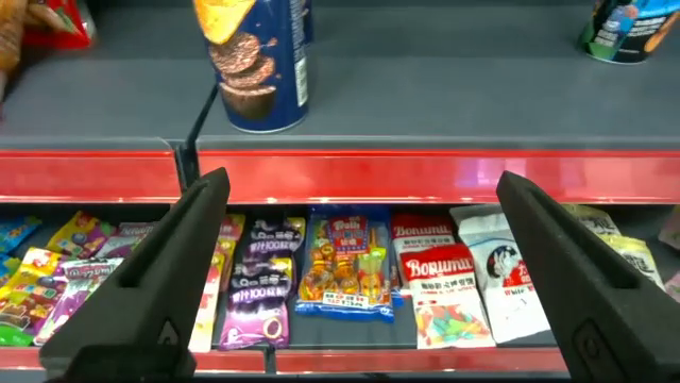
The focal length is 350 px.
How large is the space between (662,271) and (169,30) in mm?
877

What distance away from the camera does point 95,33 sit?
1.248ft

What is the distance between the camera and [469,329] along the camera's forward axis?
558mm

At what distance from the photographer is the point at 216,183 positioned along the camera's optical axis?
0.115 m

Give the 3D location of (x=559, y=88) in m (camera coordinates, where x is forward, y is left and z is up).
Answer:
(0.305, -0.193, 0.097)

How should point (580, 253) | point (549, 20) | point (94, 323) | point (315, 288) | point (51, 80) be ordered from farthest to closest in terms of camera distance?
point (315, 288), point (549, 20), point (51, 80), point (580, 253), point (94, 323)

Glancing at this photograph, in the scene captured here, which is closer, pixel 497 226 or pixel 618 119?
pixel 618 119

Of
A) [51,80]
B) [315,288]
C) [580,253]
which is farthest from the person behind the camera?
[315,288]

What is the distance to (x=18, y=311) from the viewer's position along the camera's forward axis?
2.052 ft

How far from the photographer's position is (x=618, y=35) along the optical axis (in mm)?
325

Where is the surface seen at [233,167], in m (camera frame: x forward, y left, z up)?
(0.253, 0.078, 0.023)

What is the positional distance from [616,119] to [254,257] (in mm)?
552

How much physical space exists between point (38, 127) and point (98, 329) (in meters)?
0.292

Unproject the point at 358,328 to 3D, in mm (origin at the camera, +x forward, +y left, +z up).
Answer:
(561, -30, -207)

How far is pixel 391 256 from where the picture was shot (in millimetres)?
646

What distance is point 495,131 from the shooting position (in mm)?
257

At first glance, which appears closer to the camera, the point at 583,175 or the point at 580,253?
the point at 580,253

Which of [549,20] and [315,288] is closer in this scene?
[549,20]

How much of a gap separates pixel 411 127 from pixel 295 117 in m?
0.087

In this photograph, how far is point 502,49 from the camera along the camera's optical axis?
362 millimetres

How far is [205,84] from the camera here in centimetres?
31.4

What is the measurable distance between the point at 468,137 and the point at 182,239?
216mm

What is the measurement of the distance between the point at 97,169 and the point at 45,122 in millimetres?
65
